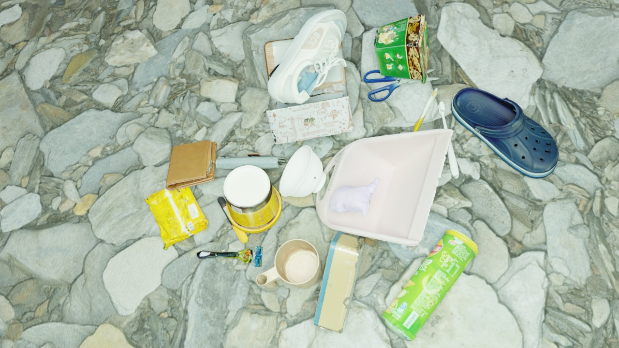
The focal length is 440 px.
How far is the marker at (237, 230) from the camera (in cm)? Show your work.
Edge pixels: (218, 197), (246, 242)
True size across the line of sight ≈ 11.6 cm
Size in pixels = sqrt((246 - 218)^2 + (242 - 197)^2) = 53 px
Distance from the camera = focal length * true size / size in pixels = 440 * 11.6 / 53 = 96.3 cm
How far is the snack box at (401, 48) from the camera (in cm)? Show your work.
Edge pixels: (422, 14), (423, 82)
True size across the line of sight ≈ 15.3 cm
Size in pixels = sqrt((423 - 422)^2 + (82 - 14)^2) = 68 px
Distance from the camera = focal length * true size / size in pixels = 440 * 15.3 / 68 = 99.0 cm
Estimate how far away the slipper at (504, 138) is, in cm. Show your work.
Edge pixels: (461, 89), (554, 169)
True size across the line of sight ≈ 25.4 cm
Size in pixels = sqrt((554 - 461)^2 + (169 - 89)^2) = 123 px
Distance from the camera = focal length * true size / size in pixels = 440 * 25.4 / 123 = 90.9 cm
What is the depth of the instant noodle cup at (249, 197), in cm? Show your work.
Edge pixels: (252, 165), (252, 229)
True size across the line of sight ≈ 13.2 cm
Size in pixels = 229 - 165 = 64 px
Distance from the camera = focal length * true size / size in pixels = 440 * 13.2 / 64 = 90.8 cm
